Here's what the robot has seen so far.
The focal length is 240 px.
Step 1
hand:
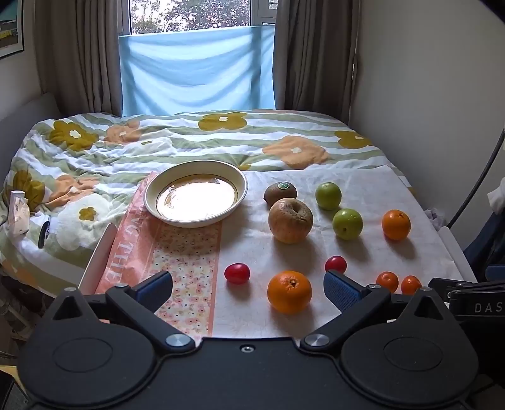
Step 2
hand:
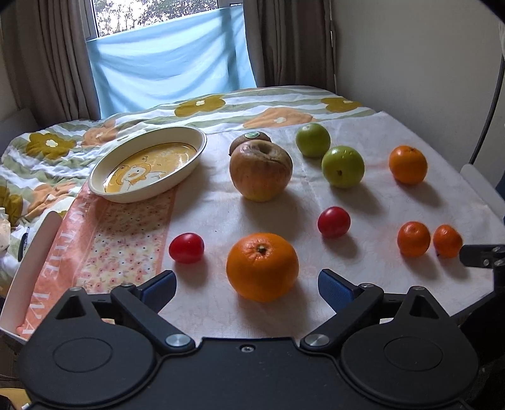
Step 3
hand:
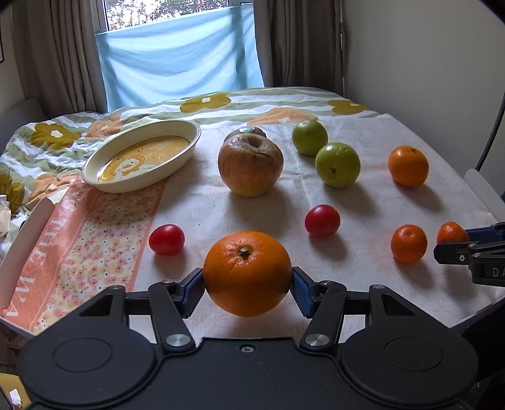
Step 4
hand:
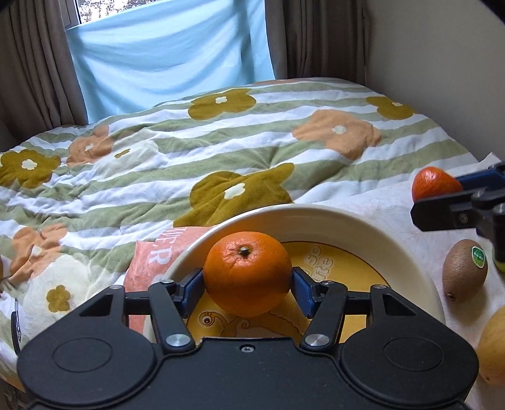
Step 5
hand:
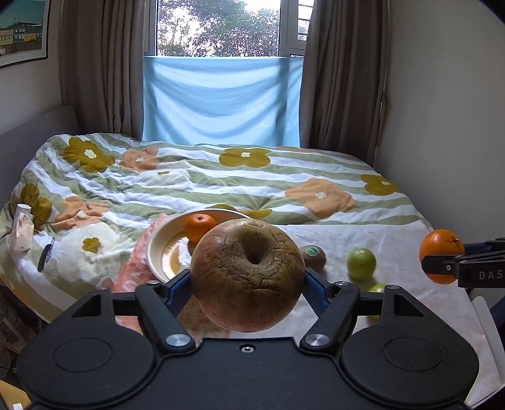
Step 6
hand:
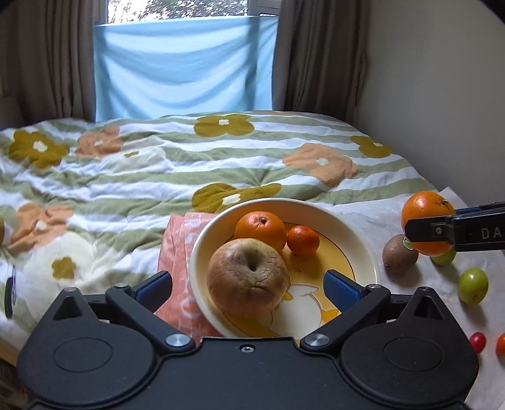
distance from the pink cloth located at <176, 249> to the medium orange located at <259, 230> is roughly ten centimetres
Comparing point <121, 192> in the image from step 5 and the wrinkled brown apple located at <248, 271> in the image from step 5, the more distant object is point <121, 192> in the image from step 5.
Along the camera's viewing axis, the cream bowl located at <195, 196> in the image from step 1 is forty-five centimetres out.
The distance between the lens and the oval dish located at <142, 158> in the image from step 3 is thirty-five centimetres.
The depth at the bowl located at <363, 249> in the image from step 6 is twenty-five centimetres.
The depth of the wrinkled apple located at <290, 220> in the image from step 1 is thirty-four centimetres.
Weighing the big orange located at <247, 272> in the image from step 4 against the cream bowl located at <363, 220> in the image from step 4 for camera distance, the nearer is the big orange.
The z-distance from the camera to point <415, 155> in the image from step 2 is twenty-five centimetres.
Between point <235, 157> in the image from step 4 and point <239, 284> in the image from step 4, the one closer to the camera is point <239, 284> in the image from step 4.
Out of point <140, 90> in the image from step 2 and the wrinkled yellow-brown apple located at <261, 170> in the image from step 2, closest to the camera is the wrinkled yellow-brown apple located at <261, 170> in the image from step 2.
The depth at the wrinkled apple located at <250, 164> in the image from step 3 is twenty-two centimetres.
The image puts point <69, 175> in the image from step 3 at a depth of seventy-six centimetres.
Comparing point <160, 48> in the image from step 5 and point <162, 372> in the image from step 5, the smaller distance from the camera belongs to point <162, 372> in the image from step 5.
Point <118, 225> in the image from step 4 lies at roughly fifty-one centimetres from the camera.
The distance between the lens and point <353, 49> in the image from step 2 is ninety-nine centimetres.
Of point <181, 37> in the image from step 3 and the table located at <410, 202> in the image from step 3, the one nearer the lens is the table located at <410, 202> in the image from step 3.
